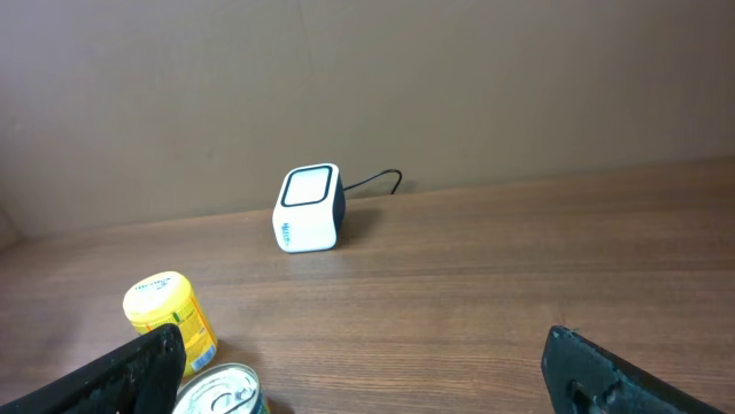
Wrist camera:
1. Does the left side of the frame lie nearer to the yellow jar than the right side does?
Yes
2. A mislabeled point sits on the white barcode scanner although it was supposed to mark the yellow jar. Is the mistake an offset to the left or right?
Right
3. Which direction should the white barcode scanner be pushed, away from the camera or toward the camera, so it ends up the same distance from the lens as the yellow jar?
Toward the camera
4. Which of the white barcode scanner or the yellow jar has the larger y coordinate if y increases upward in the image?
The white barcode scanner
